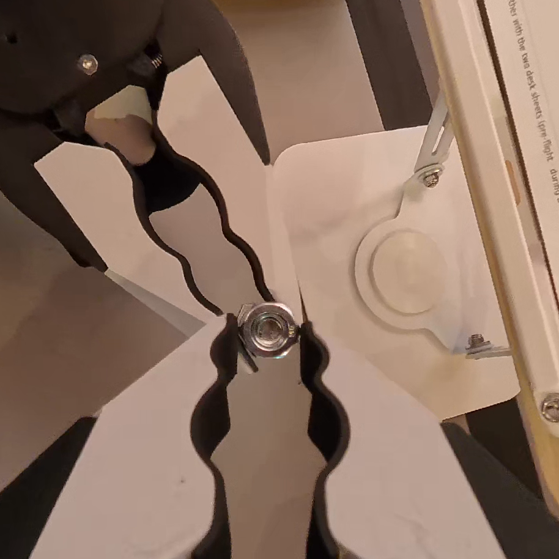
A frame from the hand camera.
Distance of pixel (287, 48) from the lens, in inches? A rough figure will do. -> 17 inches
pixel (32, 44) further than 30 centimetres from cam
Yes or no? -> no
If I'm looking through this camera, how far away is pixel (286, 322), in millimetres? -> 147 millimetres
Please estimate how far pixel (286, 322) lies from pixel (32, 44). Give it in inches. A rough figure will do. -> 5 inches
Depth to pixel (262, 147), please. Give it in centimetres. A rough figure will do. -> 18 centimetres
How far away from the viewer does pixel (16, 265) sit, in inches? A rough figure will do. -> 13 inches
